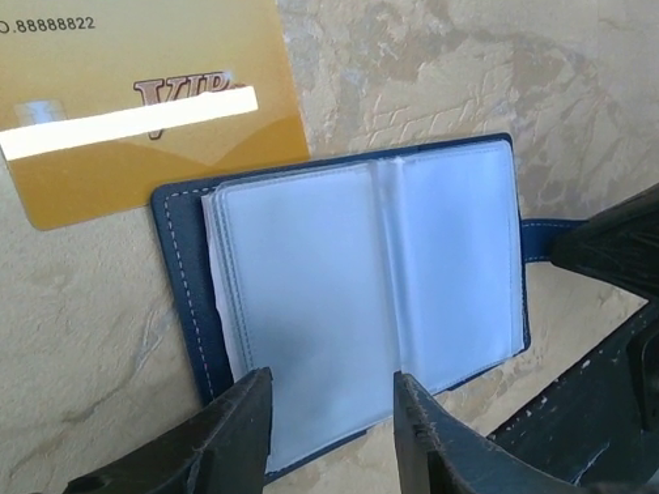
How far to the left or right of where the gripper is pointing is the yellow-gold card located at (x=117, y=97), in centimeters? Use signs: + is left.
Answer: +5.6
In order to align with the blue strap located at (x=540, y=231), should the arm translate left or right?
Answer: right
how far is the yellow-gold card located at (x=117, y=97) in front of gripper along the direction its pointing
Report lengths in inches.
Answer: 2.0
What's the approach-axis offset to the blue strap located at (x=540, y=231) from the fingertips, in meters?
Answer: 0.111
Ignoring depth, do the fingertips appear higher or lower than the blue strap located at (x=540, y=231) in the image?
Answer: lower
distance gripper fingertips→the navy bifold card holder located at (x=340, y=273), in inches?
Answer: 1.7
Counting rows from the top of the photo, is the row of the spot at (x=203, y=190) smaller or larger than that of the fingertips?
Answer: smaller
